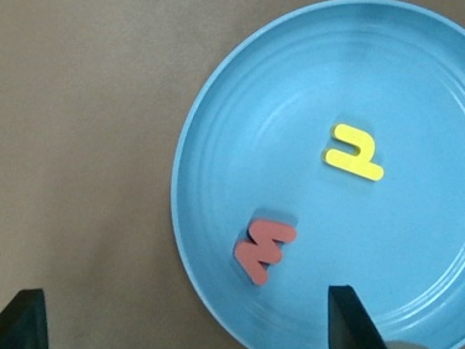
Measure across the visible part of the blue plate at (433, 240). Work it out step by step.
Actual size ≈ 18.5 cm
Edge pixels: (318, 4), (389, 341)
Size in pixels = √((389 - 318)² + (341 - 4)²) = 344 px
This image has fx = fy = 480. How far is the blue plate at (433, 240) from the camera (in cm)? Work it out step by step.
Distance = focal length · actual size / size in pixels = 480 · 18.5 / 344 = 25.8 cm
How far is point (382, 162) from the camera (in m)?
0.265
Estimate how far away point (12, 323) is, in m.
0.125
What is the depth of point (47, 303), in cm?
25.8
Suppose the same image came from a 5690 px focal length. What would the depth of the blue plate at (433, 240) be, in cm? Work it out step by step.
Distance = focal length · actual size / size in pixels = 5690 · 18.5 / 344 = 306.0 cm
